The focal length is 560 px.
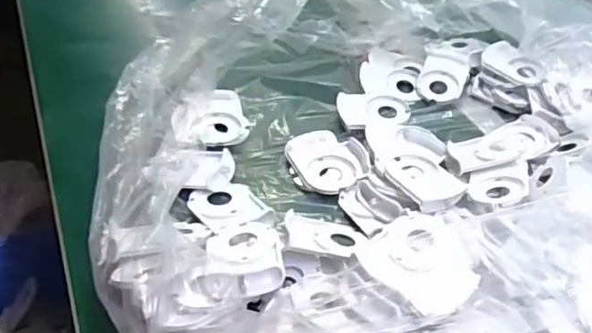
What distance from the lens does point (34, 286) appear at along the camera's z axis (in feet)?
3.048

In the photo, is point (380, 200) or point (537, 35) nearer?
point (380, 200)

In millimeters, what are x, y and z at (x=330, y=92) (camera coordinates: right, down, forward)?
(44, -90, 682)

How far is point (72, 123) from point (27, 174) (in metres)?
0.794

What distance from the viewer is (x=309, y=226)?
1.679ft

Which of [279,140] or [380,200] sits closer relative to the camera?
[380,200]

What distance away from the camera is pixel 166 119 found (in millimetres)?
611

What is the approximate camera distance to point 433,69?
708 millimetres

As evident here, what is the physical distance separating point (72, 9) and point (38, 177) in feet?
2.042

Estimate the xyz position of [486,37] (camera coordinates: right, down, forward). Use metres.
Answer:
(0.274, -0.186, 0.770)

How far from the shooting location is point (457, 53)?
28.08 inches

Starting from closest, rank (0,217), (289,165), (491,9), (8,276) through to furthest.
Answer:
(289,165) < (491,9) < (8,276) < (0,217)

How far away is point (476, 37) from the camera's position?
0.770m

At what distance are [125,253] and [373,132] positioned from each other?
287 mm

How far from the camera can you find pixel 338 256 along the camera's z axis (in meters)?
0.473

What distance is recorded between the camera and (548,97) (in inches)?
25.00

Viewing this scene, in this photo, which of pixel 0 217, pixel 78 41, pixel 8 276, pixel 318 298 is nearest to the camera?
pixel 318 298

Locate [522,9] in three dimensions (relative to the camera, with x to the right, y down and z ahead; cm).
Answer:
(27.7, -19.4, 65.2)

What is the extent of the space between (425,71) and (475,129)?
0.401 feet

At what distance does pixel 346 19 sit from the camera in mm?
798

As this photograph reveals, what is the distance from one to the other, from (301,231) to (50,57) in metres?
0.472

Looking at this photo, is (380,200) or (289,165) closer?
(380,200)

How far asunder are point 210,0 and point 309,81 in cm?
14.7
